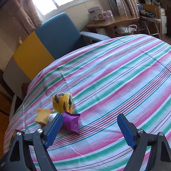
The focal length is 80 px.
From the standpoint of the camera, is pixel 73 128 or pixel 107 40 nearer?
pixel 73 128

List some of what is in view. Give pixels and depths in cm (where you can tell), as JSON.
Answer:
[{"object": "purple packet", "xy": [70, 121], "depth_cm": 18.1}, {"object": "wooden side table", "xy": [111, 21]}]

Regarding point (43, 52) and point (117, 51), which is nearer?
point (117, 51)

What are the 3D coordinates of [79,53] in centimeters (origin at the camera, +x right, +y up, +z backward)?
(-3.1, 15.4, -36.5)

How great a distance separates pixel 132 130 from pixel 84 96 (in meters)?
0.190

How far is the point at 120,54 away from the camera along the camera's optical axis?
0.286 metres

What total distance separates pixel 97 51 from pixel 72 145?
1.248ft

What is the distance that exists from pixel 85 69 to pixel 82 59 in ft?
0.239

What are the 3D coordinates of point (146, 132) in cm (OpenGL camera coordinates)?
(13.0, -9.8, -11.5)

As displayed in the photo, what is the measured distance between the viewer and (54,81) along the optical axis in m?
0.338

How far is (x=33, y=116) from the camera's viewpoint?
0.306 m

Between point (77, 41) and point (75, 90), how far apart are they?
661 mm

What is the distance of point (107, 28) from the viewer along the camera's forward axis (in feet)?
1.831

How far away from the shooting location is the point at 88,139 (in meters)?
0.165

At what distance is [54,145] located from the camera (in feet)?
0.607

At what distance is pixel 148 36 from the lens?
29.2 centimetres

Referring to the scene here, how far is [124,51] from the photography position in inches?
11.32

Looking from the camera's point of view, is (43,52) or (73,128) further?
(43,52)
